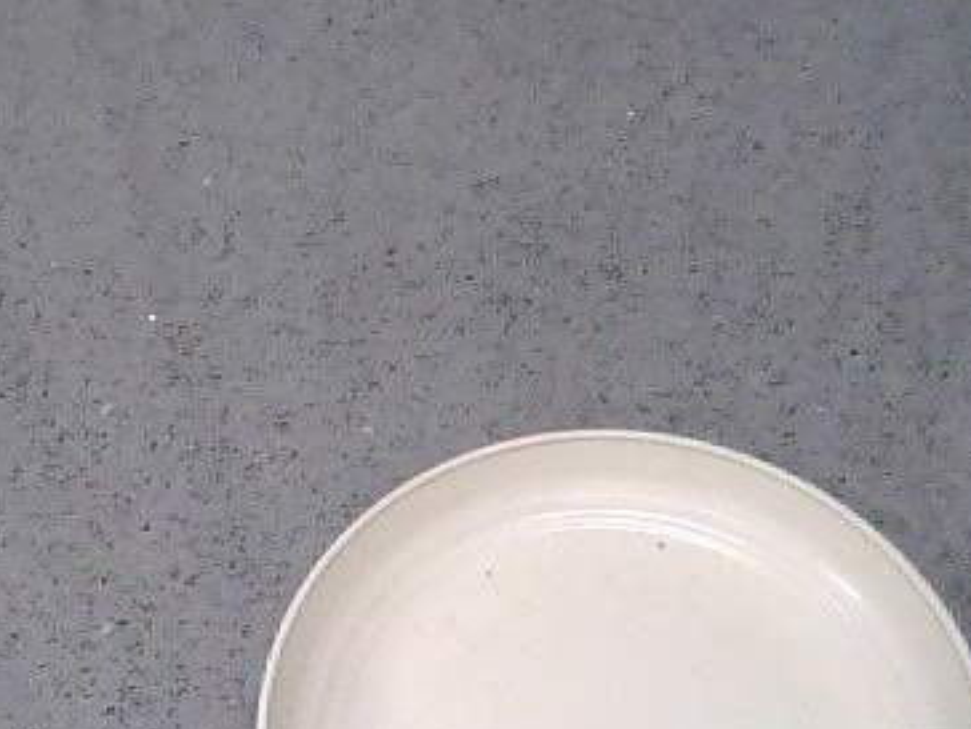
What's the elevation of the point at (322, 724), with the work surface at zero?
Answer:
0.02 metres
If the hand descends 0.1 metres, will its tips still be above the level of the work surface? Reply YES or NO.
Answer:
YES
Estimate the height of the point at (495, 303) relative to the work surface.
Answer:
0.00 metres
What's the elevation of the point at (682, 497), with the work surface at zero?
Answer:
0.02 metres
